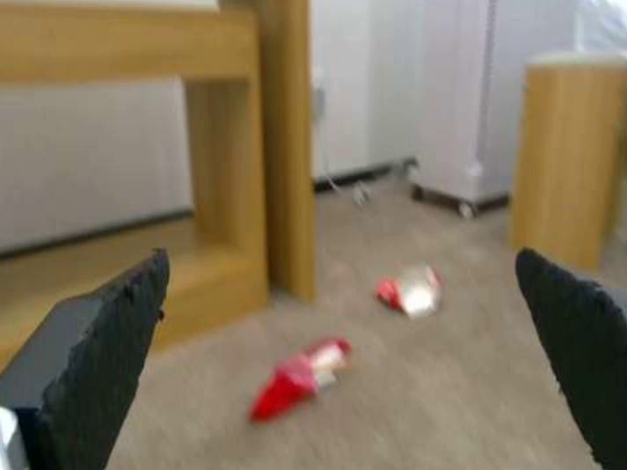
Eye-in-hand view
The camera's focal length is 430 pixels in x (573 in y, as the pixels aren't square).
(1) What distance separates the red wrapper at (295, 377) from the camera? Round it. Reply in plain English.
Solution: From the viewpoint of this photo, the red wrapper at (295, 377) is 74 centimetres away.
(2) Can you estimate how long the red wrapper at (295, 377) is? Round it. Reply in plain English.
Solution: Physically, the red wrapper at (295, 377) is about 22 centimetres in length.
